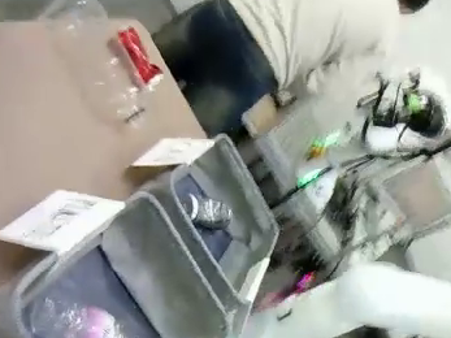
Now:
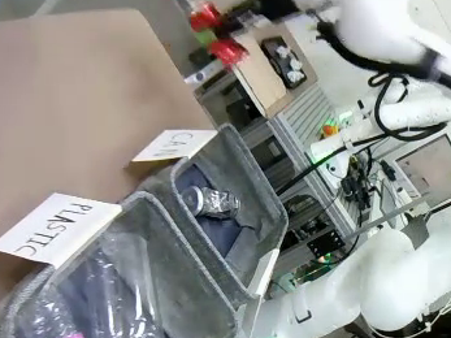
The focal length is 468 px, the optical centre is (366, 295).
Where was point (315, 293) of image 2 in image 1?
[301, 307]
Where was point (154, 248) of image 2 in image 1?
[151, 249]
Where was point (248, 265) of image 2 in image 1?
[237, 275]
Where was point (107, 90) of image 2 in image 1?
[109, 96]
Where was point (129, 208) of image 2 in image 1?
[131, 207]
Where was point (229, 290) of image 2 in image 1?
[221, 295]
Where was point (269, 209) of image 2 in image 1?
[260, 222]
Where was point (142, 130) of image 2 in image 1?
[139, 137]
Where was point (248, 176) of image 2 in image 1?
[242, 188]
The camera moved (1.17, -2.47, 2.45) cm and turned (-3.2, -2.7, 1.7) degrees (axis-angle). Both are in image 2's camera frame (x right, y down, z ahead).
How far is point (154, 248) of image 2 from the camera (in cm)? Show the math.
Same point in image 1: (151, 249)
Lens distortion: too large to triangulate
Depth by eye ≈ 53.1 cm
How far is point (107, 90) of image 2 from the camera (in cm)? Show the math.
Same point in image 1: (109, 96)
Lens distortion: too large to triangulate
Depth by eye ≈ 63.4 cm
